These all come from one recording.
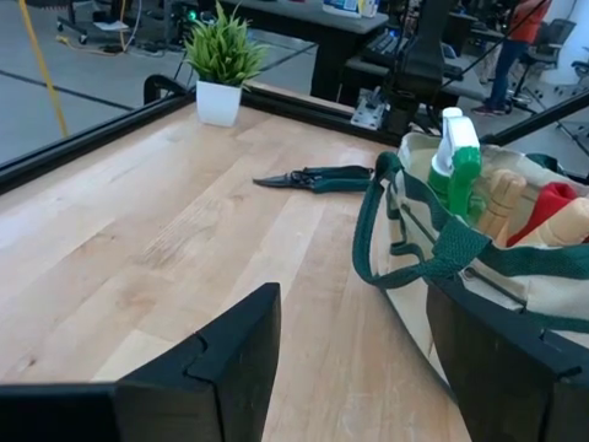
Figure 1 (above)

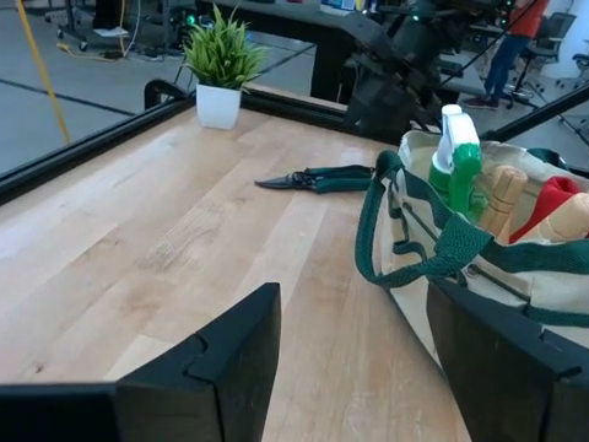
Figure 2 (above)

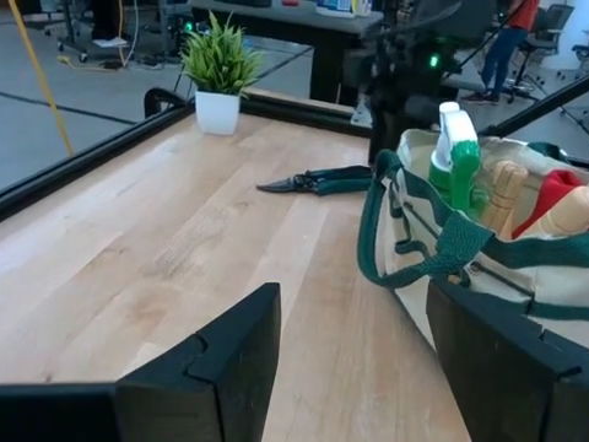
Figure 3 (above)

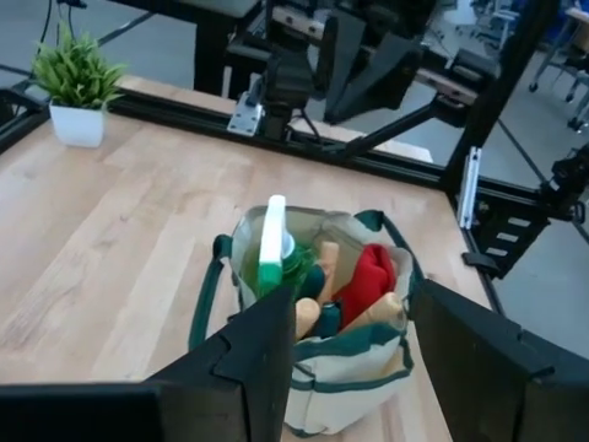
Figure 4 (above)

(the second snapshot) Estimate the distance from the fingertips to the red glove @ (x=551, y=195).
About 248 mm
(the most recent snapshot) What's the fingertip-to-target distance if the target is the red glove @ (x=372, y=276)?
About 242 mm
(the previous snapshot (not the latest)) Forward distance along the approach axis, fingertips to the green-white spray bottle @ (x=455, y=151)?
About 127 mm
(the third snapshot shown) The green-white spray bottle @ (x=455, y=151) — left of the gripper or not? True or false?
False
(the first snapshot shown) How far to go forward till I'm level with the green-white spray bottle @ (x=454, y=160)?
About 128 mm
